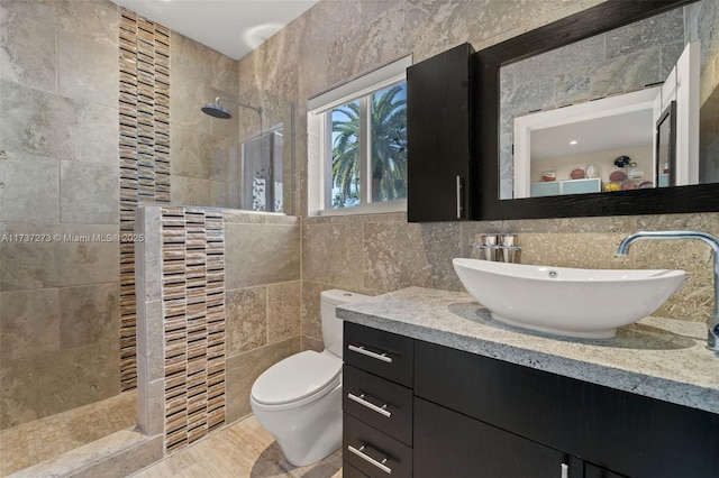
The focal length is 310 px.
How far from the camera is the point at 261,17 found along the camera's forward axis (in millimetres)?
2277

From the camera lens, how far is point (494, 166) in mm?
1338

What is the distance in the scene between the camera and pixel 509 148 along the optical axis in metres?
1.31

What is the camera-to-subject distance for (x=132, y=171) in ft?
7.14

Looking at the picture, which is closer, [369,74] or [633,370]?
[633,370]

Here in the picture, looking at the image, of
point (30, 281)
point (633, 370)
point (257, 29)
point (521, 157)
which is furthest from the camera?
point (257, 29)

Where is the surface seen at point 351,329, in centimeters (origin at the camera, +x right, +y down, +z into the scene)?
(-3, 34, 113)

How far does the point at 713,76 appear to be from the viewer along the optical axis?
3.04ft

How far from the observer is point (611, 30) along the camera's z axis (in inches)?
43.2

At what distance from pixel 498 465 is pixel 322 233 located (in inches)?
61.3

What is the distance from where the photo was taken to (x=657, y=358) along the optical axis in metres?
0.68

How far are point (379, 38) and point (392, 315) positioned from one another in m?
1.60

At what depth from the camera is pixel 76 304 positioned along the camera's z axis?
6.53ft

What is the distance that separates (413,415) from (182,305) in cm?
134

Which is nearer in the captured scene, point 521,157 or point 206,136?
point 521,157

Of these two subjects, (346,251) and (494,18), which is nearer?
(494,18)

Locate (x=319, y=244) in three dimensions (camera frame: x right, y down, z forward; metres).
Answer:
(-0.27, 0.03, 2.10)

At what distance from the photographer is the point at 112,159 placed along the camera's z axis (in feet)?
6.95

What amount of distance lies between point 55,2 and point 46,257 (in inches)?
62.7

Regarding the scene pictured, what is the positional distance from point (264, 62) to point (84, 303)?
7.30 ft

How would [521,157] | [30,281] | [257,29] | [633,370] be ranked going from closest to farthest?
[633,370] < [521,157] < [30,281] < [257,29]

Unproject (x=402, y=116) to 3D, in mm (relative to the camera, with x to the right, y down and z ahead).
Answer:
(258, -734, 1827)

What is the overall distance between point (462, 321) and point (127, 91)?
2.69 m
